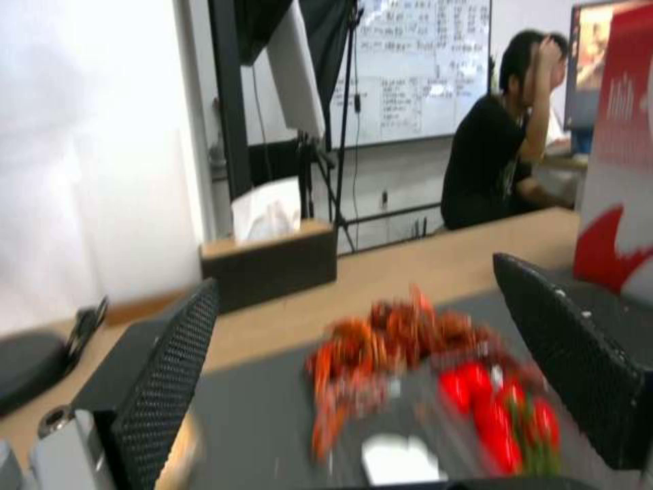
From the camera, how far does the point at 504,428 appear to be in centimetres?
25.7

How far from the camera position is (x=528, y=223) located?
30.75 inches

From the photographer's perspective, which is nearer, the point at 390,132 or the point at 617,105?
the point at 617,105

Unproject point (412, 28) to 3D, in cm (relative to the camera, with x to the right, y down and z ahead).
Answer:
(67.9, -128.0, 256.1)

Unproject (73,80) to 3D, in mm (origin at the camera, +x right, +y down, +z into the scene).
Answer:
(-382, -190, 497)

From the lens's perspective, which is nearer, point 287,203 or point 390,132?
point 287,203

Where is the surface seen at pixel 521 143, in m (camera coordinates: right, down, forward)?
(0.965, -0.385, 1.616)

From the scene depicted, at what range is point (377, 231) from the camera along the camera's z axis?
3.06m

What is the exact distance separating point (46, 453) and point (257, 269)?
0.47 m

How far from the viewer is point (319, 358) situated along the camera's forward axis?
0.35 m

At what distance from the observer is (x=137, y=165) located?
51.5 centimetres

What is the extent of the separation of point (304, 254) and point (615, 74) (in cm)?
47.6

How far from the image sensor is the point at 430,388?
12.03 inches

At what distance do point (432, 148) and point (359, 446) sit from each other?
3.04m

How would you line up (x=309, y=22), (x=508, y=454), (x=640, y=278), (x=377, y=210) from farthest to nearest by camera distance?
1. (x=377, y=210)
2. (x=309, y=22)
3. (x=640, y=278)
4. (x=508, y=454)

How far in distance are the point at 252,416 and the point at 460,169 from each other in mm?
1795

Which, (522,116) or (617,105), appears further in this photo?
(522,116)

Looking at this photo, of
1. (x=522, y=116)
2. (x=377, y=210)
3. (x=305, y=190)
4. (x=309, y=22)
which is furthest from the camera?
(x=377, y=210)

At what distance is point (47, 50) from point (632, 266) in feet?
2.81

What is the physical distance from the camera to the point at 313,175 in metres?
2.72

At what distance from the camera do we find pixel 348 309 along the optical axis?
50.9 cm

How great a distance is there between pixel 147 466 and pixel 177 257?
52.6 cm

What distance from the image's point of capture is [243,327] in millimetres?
494
